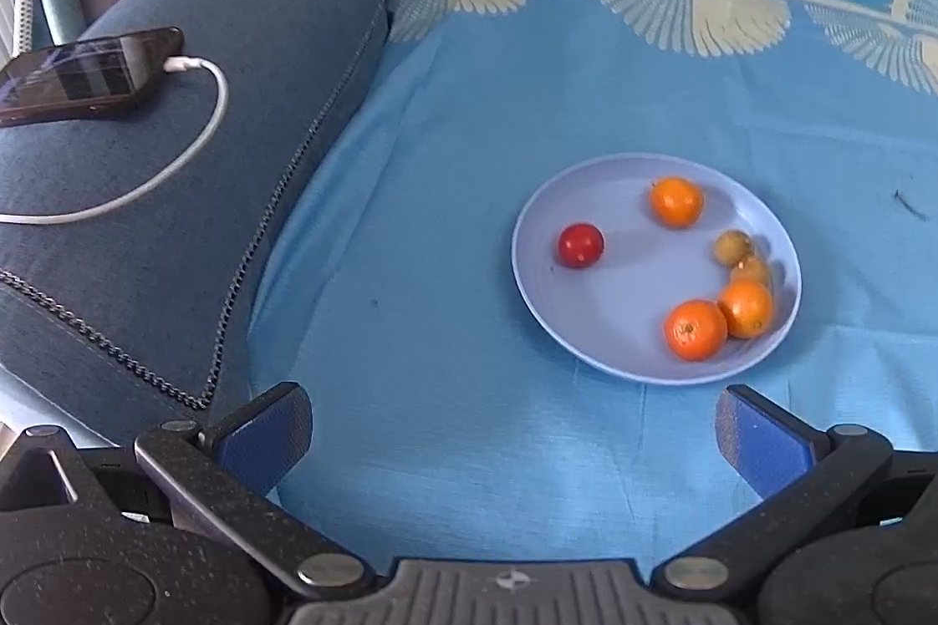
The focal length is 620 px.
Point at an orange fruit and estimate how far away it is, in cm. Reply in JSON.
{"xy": [695, 327], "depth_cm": 34.9}
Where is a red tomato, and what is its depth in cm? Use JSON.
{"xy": [578, 244], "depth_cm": 40.0}
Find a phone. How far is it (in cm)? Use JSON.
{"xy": [86, 78], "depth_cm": 29.4}
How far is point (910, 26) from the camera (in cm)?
63.1
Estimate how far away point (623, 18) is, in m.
0.603
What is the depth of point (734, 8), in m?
0.629
